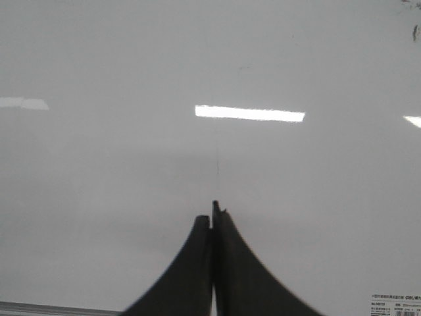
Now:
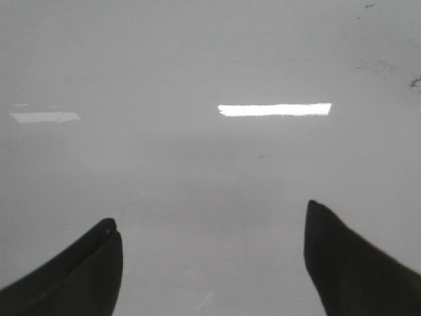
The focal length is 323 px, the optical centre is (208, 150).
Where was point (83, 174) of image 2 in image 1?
[36, 76]
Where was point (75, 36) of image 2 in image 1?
out of view
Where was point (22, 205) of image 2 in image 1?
out of view
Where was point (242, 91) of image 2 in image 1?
out of view
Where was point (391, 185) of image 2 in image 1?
[377, 105]
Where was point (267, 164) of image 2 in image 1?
[247, 77]
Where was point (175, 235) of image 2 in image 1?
[138, 152]
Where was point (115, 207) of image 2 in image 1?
[70, 116]
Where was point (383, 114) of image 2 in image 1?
[373, 29]
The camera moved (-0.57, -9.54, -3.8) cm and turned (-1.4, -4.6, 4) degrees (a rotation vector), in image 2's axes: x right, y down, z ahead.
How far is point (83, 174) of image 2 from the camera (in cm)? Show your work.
Match in image 1: (36, 76)
Lens distortion: small
Corrected for the turn = (36, 76) rotated by (1.4, 4.6, -4) degrees = (62, 82)
Shift in y = 82 − 174 = -92 px
Pixels from centre = 82 − 150 = -68 px
Depth = (focal length × move down − pixels from centre × move ahead) ÷ shift = (323 × (-9.54) − (-68) × (-3.8)) ÷ (-92) = (-3081.42 − 258.4) ÷ (-92) = -3339.82 ÷ (-92) = 36.3 cm
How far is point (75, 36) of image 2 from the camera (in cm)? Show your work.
Match in image 1: out of view, so can't triangulate
Depth by eye ≈ 35.6 cm
